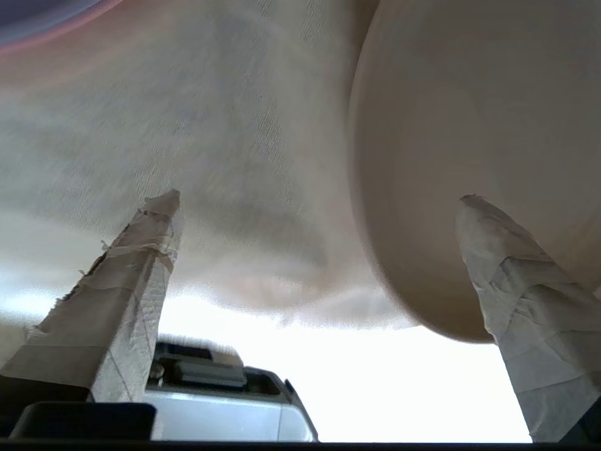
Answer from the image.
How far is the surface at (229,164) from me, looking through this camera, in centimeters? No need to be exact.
17 cm.
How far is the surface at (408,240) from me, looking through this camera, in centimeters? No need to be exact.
18 cm.
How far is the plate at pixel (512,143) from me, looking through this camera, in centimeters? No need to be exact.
18 cm.
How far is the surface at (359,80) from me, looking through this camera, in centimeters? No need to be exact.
15 cm.
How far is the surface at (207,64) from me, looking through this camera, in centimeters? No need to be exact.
15 cm.
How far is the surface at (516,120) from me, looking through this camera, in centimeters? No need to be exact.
18 cm.
